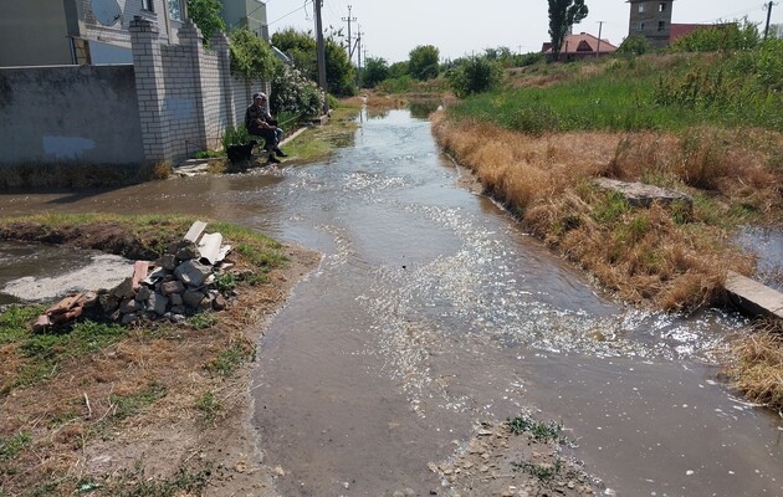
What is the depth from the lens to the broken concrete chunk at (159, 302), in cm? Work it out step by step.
Edge pixels: (147, 300), (169, 307)
Actual span across the view ≈ 20.5 cm
Span in pixels = √((169 − 147)² + (307 − 300)²) = 23 px
Focal length ≈ 580 px
Depth = focal length × actual span ÷ span in pixels = 580 × 20.5 ÷ 23 = 517.0 cm
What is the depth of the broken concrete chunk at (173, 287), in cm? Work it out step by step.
Edge pixels: (159, 289), (183, 284)
Actual span across the view ≈ 21.6 cm
Span in pixels = √((183 − 159)² + (289 − 284)²) = 25 px
Depth = focal length × actual span ÷ span in pixels = 580 × 21.6 ÷ 25 = 501.1 cm
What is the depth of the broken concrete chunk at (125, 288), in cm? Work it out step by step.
Edge pixels: (112, 294), (133, 278)
Actual span across the view ≈ 23.1 cm
Span in pixels = √((133 − 112)² + (294 − 278)²) = 26 px
Depth = focal length × actual span ÷ span in pixels = 580 × 23.1 ÷ 26 = 515.3 cm
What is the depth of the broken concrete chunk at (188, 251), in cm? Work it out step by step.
Edge pixels: (174, 253), (198, 253)
Actual span across the view ≈ 22.5 cm
Span in pixels = 198 − 174 = 24 px
Depth = focal length × actual span ÷ span in pixels = 580 × 22.5 ÷ 24 = 543.8 cm
